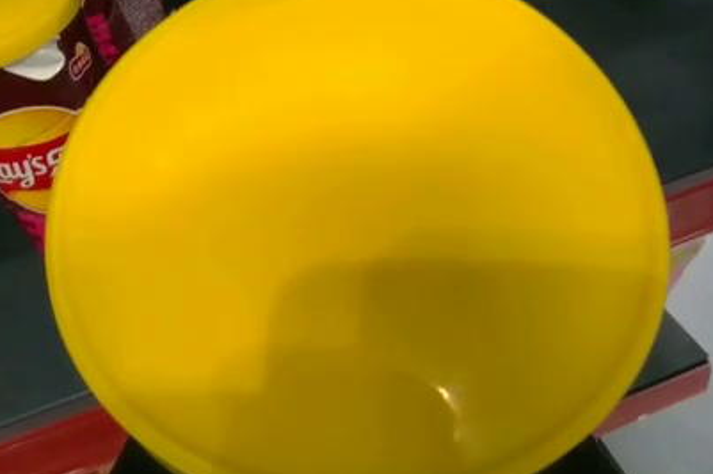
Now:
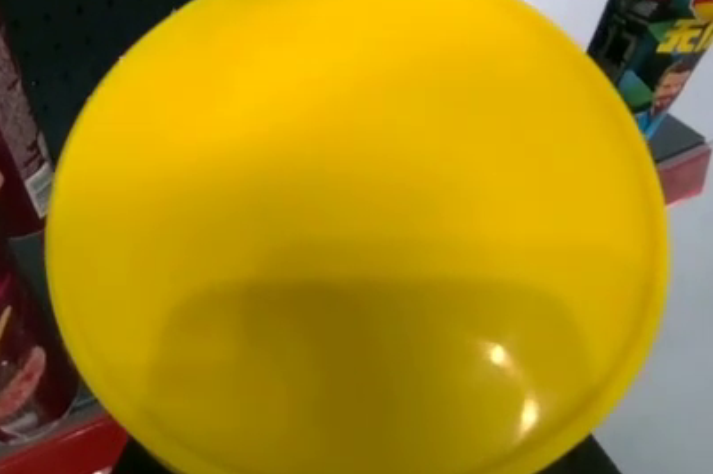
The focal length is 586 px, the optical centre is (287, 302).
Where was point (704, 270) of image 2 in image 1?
out of view
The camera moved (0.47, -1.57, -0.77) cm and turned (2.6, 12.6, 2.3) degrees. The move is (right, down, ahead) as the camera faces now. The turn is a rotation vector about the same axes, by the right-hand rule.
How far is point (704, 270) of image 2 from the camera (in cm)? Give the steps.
Match in image 1: out of view, so can't triangulate
Depth by eye ~ 164.2 cm
